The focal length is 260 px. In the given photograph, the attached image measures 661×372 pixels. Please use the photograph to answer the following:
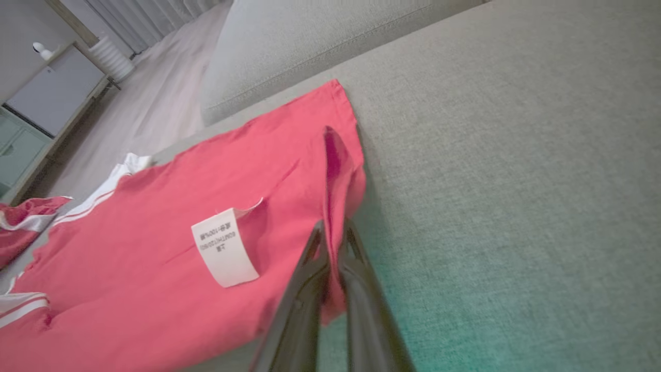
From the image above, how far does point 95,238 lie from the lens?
0.831ft

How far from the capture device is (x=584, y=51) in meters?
0.172

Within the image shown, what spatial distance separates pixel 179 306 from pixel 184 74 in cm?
220.4

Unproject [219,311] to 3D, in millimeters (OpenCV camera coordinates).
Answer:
(-59, 56, 134)

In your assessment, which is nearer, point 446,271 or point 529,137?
point 446,271

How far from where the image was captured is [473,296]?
4.66 inches

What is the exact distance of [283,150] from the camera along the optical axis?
22.0 cm

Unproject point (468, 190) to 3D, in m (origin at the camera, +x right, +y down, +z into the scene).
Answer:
(0.079, -0.009, 0.145)

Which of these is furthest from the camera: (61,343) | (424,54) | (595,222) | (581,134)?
(424,54)

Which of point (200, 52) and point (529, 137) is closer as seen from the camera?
point (529, 137)

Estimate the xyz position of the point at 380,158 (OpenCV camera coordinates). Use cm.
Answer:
(3.5, -3.4, 18.0)

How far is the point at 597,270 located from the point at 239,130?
28.7 cm

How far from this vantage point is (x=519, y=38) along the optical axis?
204 mm

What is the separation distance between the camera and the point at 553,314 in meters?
0.105

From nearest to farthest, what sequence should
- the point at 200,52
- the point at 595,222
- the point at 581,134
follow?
the point at 595,222, the point at 581,134, the point at 200,52

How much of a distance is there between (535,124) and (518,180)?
45mm

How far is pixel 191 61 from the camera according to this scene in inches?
76.36

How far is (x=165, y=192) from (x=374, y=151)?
0.209 m

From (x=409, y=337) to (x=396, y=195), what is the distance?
0.261 feet

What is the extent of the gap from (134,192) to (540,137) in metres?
0.372

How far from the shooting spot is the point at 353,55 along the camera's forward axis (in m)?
0.413

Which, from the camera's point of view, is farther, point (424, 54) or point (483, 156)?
point (424, 54)

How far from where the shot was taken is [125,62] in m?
2.584
